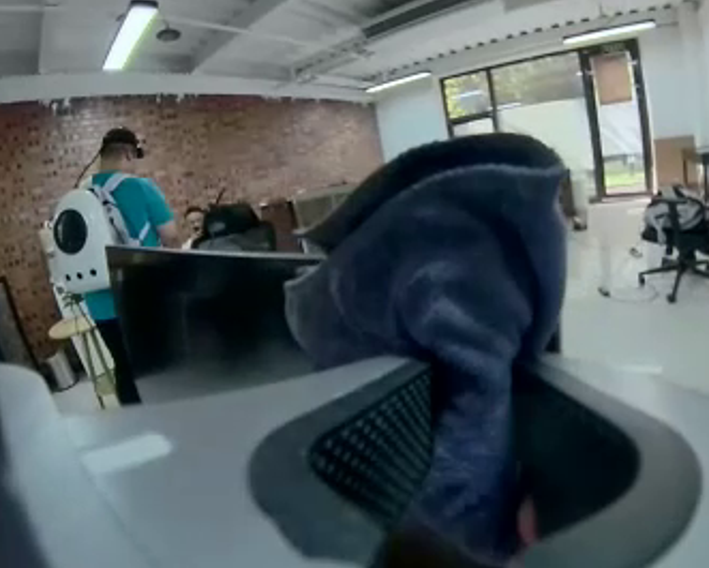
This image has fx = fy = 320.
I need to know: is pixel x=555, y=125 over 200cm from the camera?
yes

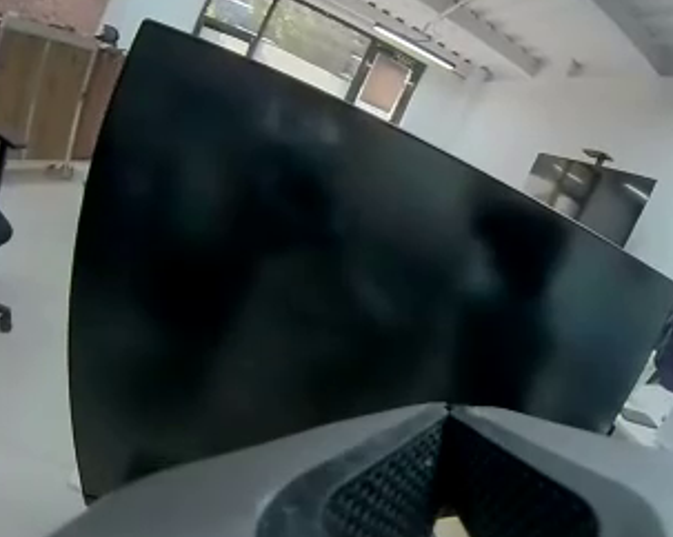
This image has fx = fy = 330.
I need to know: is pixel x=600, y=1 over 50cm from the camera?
yes

